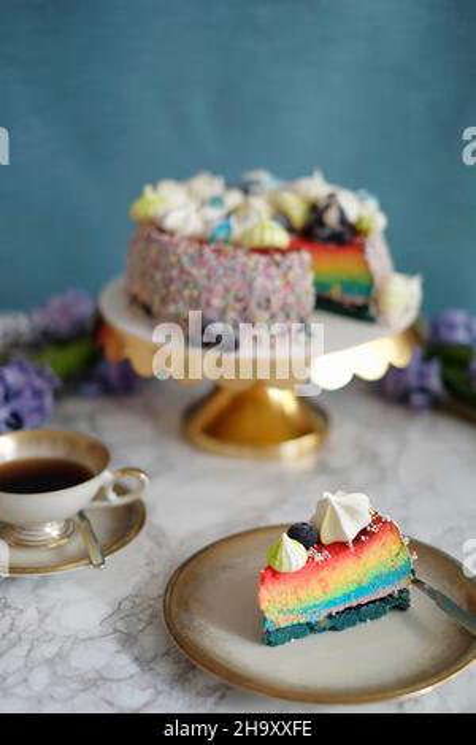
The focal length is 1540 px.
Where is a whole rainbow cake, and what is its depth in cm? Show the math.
Position in the image: (264, 251)
Edges: (130, 241), (416, 279)
Size in the image = √((416 − 130)² + (279 − 241)²) = 289 px
Real size ≈ 22.5 cm
Distance from the camera = focal length × real size ÷ size in the image = 1540 × 22.5 ÷ 289 = 119.9 cm
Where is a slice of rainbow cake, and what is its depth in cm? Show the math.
Position in the image: (333, 571)
Edges: (264, 620), (397, 527)
Size in the image = √((397 − 264)² + (620 − 527)²) = 162 px
Real size ≈ 10.2 cm
Distance from the camera = focal length × real size ÷ size in the image = 1540 × 10.2 ÷ 162 = 97.0 cm
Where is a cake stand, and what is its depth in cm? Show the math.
Position in the image: (259, 393)
Edges: (110, 359), (402, 365)
Size in the image = √((402 − 110)² + (365 − 359)²) = 292 px
Real size ≈ 23.2 cm
Distance from the camera = focal length × real size ÷ size in the image = 1540 × 23.2 ÷ 292 = 122.4 cm
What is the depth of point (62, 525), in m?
1.063
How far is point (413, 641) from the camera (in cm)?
95.6
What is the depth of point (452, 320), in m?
1.316
